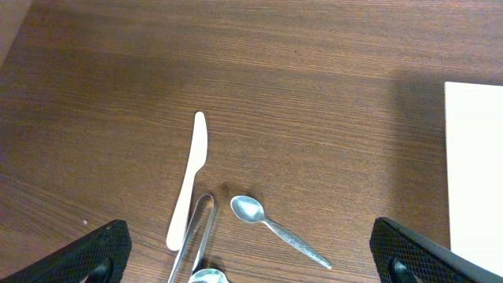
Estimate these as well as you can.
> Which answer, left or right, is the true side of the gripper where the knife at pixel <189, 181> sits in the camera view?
left
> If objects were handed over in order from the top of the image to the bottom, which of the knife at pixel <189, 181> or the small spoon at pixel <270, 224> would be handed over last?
the small spoon
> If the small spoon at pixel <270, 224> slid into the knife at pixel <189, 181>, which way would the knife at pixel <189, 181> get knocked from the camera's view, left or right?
left
